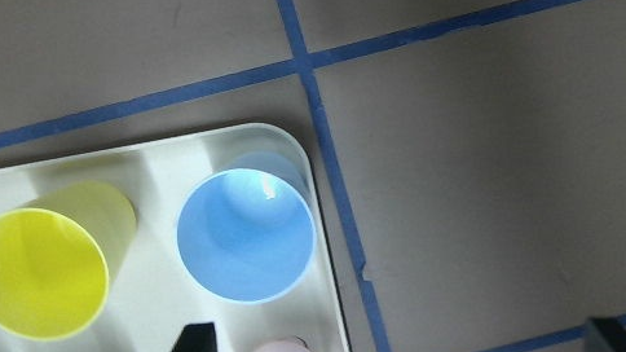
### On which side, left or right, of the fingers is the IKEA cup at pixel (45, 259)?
Left

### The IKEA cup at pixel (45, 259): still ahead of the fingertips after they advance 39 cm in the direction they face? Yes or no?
No

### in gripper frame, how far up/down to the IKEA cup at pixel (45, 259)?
4.7 cm down

